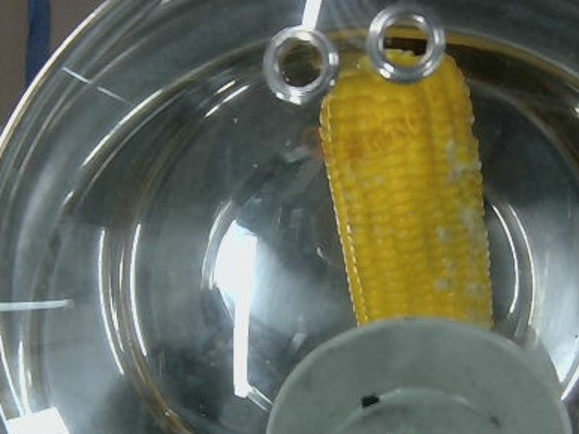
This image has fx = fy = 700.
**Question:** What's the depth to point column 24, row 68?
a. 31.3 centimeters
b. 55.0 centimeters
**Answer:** a. 31.3 centimeters

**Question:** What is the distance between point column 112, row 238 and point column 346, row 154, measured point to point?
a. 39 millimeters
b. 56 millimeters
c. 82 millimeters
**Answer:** c. 82 millimeters

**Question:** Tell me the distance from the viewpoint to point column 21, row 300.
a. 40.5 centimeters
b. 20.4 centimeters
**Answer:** b. 20.4 centimeters

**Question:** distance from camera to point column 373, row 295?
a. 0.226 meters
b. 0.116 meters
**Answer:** a. 0.226 meters

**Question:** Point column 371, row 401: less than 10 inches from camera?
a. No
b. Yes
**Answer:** b. Yes

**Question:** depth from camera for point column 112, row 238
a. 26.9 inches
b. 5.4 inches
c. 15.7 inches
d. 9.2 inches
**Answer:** d. 9.2 inches

